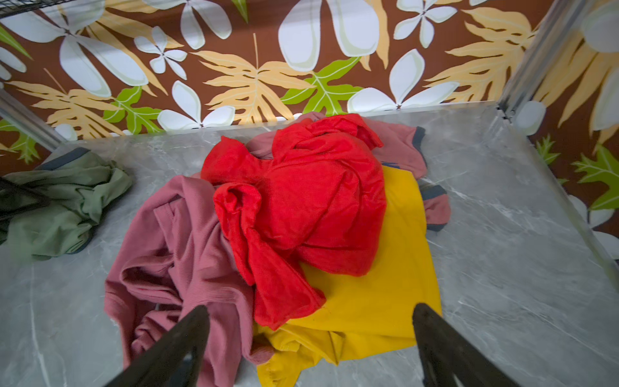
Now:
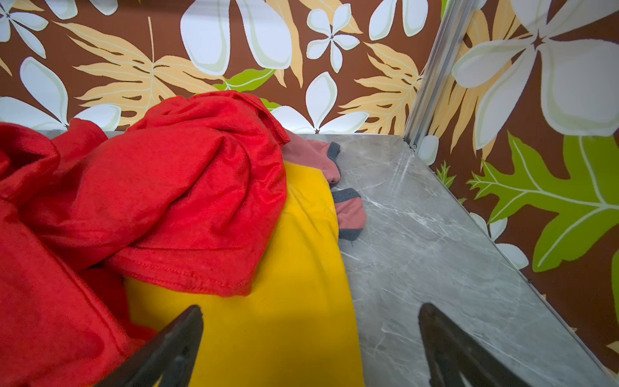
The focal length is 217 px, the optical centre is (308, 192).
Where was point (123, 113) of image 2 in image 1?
[236, 111]
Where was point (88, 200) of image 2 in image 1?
[279, 221]
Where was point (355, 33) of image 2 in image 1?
[451, 2]
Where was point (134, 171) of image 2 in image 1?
[295, 199]
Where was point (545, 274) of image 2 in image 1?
out of view
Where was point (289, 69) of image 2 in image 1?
[375, 53]
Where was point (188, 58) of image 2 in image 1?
[284, 61]
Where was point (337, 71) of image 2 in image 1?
[426, 46]
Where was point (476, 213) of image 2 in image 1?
[577, 196]
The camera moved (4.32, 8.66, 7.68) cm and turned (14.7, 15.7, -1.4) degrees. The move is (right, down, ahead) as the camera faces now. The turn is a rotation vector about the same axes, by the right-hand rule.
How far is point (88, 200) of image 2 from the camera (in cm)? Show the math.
In image 1: (279, 221)
Lens distortion: small
With the camera's turn undone = (279, 221) rotated by (-14.7, -15.7, 1.4) degrees = (208, 285)
Shift in x = 208 - 88 = 120 px
Pixels from centre = 208 - 308 = -100 px
Depth = (focal length · move right - pixels from centre · move ahead) / shift = (217 · 4.32 - (-100) · 7.68) / 120 = (937.44 - (-768)) / 120 = 1705.44 / 120 = 14.2 cm
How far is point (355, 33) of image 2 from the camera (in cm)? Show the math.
In image 1: (451, 2)
Lens distortion: small, but non-square pixels can throw off triangulation
Estimated depth ≈ 38.8 cm
